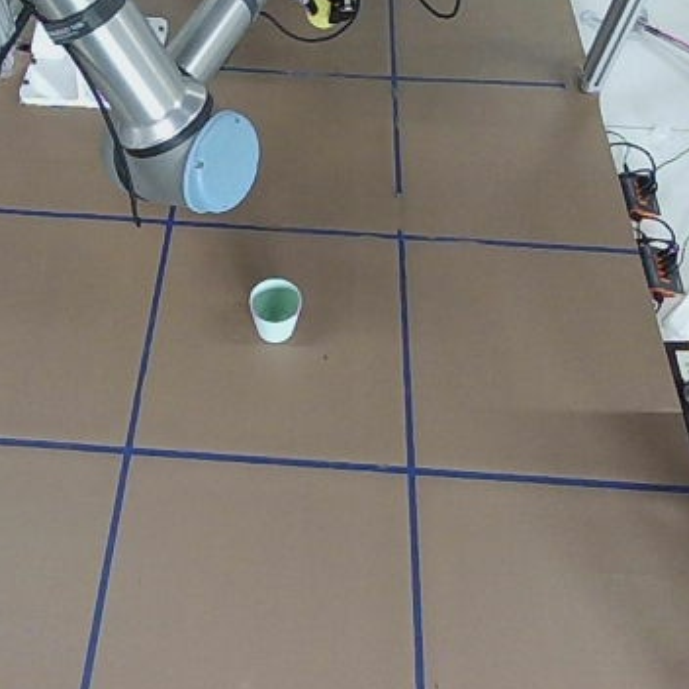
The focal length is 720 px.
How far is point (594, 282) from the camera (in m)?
1.183
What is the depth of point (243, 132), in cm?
82.6
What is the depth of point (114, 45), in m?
0.731
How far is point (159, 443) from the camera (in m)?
1.030
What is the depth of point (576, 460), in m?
1.015
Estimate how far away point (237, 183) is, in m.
0.839
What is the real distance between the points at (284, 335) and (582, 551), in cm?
49.5
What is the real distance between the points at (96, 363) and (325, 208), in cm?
46.9
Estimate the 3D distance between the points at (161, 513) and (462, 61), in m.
1.064
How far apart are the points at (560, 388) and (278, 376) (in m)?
0.421
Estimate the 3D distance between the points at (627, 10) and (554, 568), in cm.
93.4
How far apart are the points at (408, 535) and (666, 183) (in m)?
0.932
